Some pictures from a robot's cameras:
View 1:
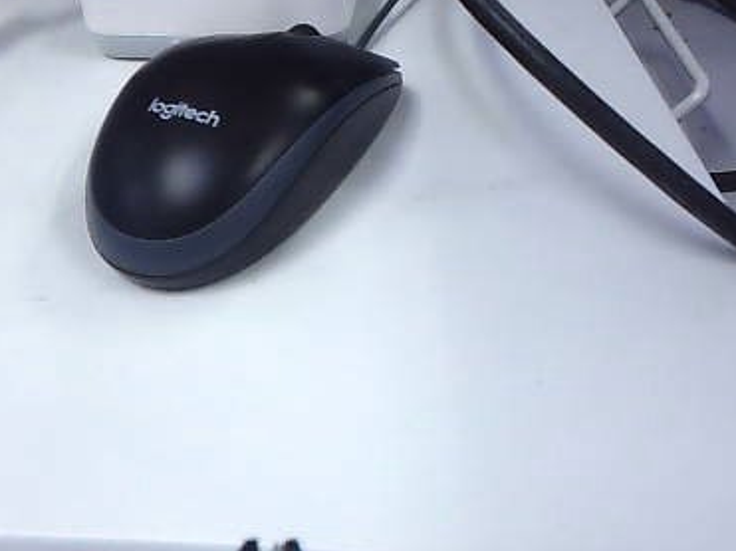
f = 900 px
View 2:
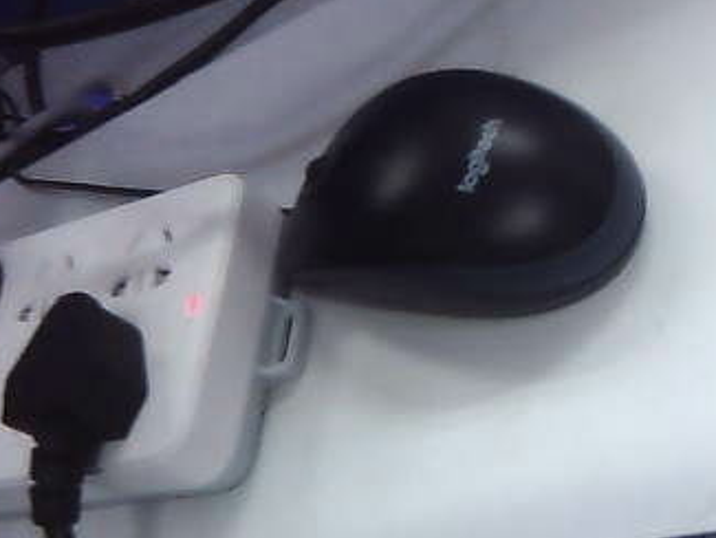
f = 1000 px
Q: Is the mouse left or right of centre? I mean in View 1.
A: Left.
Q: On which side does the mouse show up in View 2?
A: Right.
